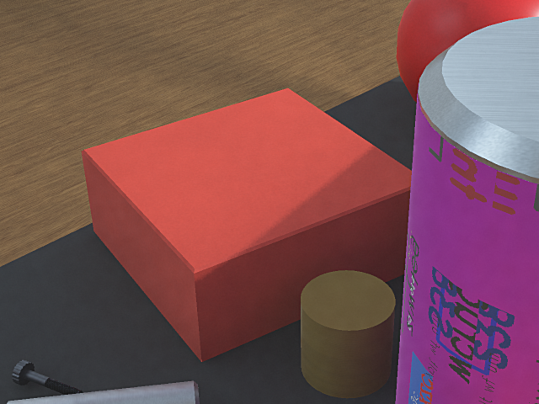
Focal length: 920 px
quick check: point x=109, y=12 or the cylinder at pixel x=347, y=333 closer to cam? Use a full sentence. For point x=109, y=12 versus the cylinder at pixel x=347, y=333, closer to the camera is the cylinder at pixel x=347, y=333.
Point x=524, y=55 vs the box at pixel x=246, y=214: is the first one farther from the camera? no
Measure how far the bolt at pixel x=29, y=374 and the cylinder at pixel x=347, y=333 are from each other. Use a full sentence. Measured point to point, the bolt at pixel x=29, y=374 and the cylinder at pixel x=347, y=333 are 9.5 cm apart.
What's the length of the vector from the box at pixel x=246, y=214 to point x=524, y=55? Use a full sentence. The actual distance between the box at pixel x=246, y=214 and point x=524, y=55 is close to 12.9 cm.
I want to know how far point x=109, y=12 is from point x=92, y=356. Use a full sentence. The actual distance between point x=109, y=12 and point x=92, y=356 is close to 248.0 cm.
The bolt at pixel x=29, y=374 is how far from the camera? Use a full sentence. Along the camera's viewing axis, the bolt at pixel x=29, y=374 is 27.1 cm out.
